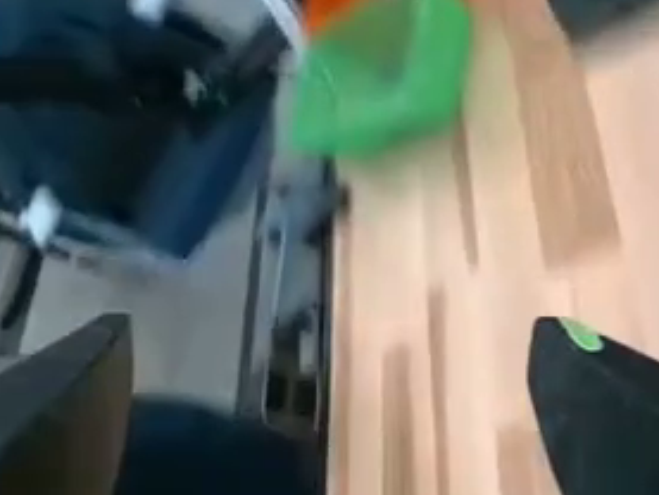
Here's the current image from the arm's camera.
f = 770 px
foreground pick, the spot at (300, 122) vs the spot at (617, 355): the spot at (617, 355)
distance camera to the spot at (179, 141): 198 centimeters
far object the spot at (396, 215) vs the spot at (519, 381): the spot at (396, 215)
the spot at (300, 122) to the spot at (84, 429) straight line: 55 centimeters
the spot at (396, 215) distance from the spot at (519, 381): 18 centimeters
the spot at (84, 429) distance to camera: 8 centimeters
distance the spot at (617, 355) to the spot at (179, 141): 195 centimeters
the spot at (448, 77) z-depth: 53 centimeters
